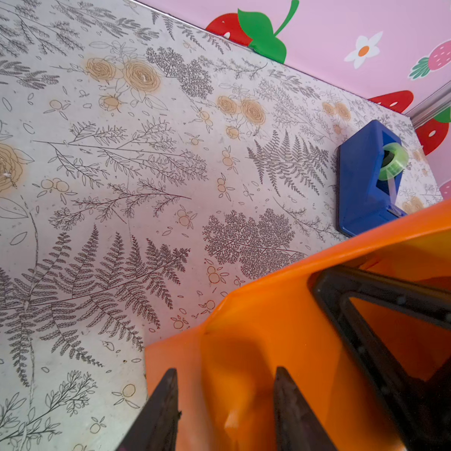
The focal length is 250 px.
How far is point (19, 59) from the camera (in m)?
0.228
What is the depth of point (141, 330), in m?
0.203
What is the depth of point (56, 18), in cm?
25.8
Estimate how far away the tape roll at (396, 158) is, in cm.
31.2
